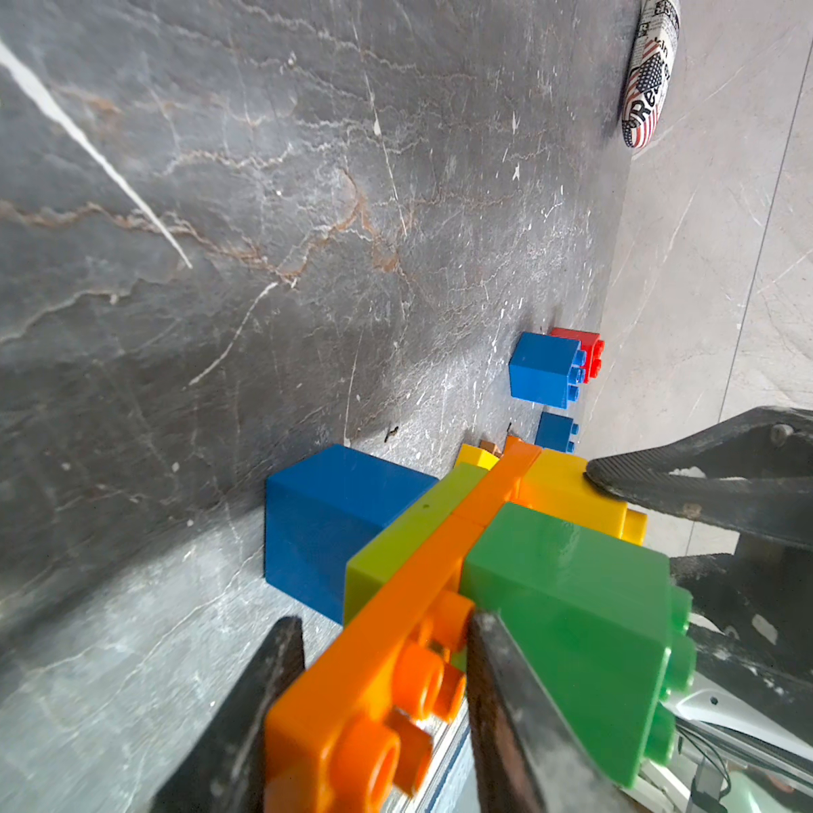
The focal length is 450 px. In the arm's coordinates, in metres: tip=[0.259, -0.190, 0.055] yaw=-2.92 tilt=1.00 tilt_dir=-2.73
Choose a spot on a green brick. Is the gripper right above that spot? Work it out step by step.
Green brick: at (594, 611)
Going straight down, the gripper lands at: (236, 564)
Error right in the image: about 0.013 m
Error up in the image: about 0.017 m, ignoring height (the point only appears below the landing spot because of the viewpoint)
Image right, in the arm's axes = (cos(yaw), sin(yaw)) = (cos(-2.92), sin(-2.92)) = (-0.976, -0.220)
Image up, in the arm's axes = (-sin(yaw), cos(yaw)) = (0.220, -0.976)
Move = error right * image right + error up * image up = 0.013 * (-0.976, -0.220) + 0.017 * (0.220, -0.976) = (-0.009, -0.019) m
Goal = tip + move = (0.259, -0.190) + (-0.009, -0.019) = (0.250, -0.209) m
Length of the move = sqrt((-0.009)^2 + (-0.019)^2) = 0.021 m
Lined up (within 0.02 m)? 0.021 >= 0.02, so no
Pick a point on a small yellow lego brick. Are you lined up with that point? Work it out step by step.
Small yellow lego brick: at (557, 492)
Going straight down, the gripper lands at: (236, 564)
Error right in the image: about 0.063 m
Error up in the image: about 0.009 m
Image right, in the arm's axes = (cos(yaw), sin(yaw)) = (cos(-2.92), sin(-2.92)) = (-0.976, -0.220)
Image up, in the arm's axes = (-sin(yaw), cos(yaw)) = (0.220, -0.976)
Move = error right * image right + error up * image up = 0.063 * (-0.976, -0.220) + 0.009 * (0.220, -0.976) = (-0.060, -0.023) m
Goal = tip + move = (0.259, -0.190) + (-0.060, -0.023) = (0.199, -0.213) m
Length of the move = sqrt((-0.060)^2 + (-0.023)^2) = 0.064 m
Lined up (within 0.02 m)? 0.064 >= 0.02, so no
